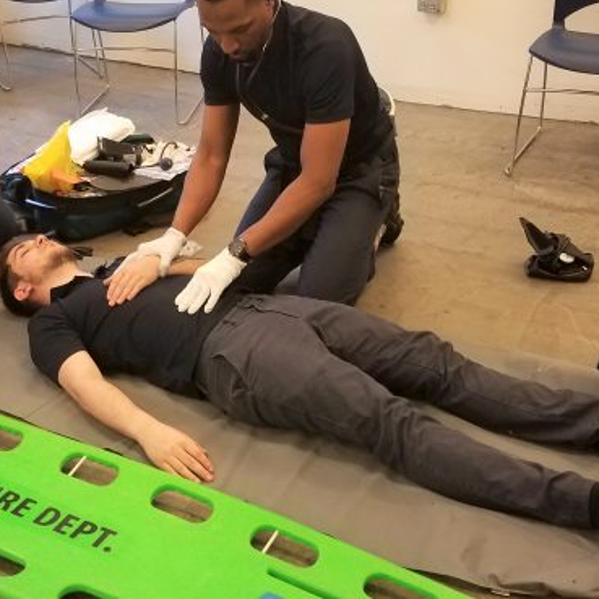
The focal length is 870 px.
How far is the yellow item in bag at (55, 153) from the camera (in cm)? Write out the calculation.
Edges: (70, 122), (22, 174)
True size ≈ 23.3 cm
Size in pixels = √((70 - 22)² + (174 - 122)²) = 71 px
Depth = focal length × true size / size in pixels = 870 × 23.3 / 71 = 285.5 cm
